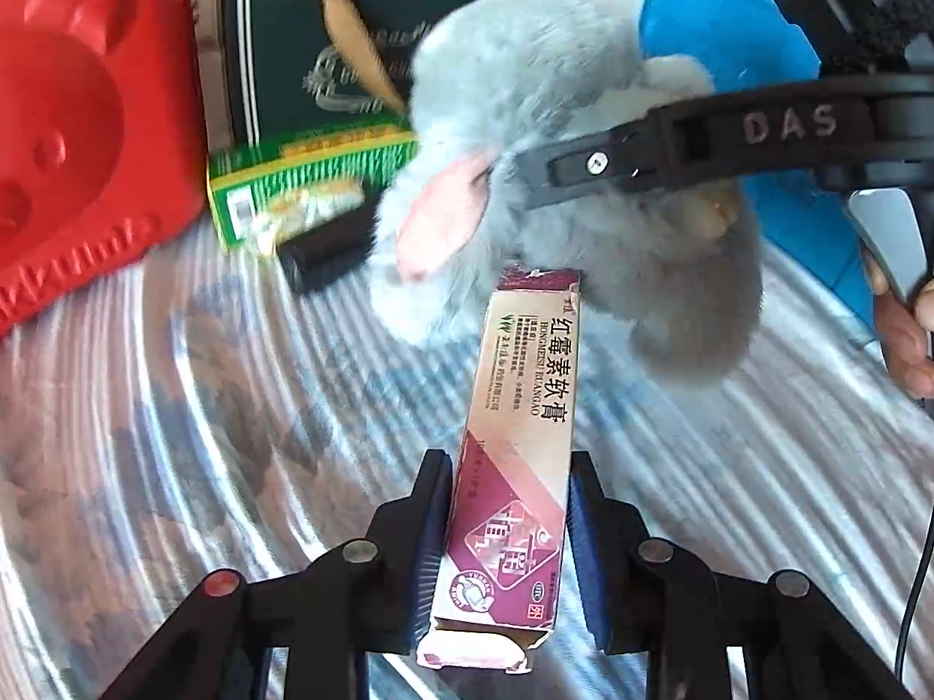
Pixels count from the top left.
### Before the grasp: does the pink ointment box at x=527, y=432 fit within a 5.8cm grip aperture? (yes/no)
yes

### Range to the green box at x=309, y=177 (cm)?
27.3cm

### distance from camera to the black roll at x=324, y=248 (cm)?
25.9cm

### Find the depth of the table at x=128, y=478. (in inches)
6.1in

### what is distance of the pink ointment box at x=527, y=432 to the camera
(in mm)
113mm

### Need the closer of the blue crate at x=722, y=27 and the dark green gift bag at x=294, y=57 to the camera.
the dark green gift bag

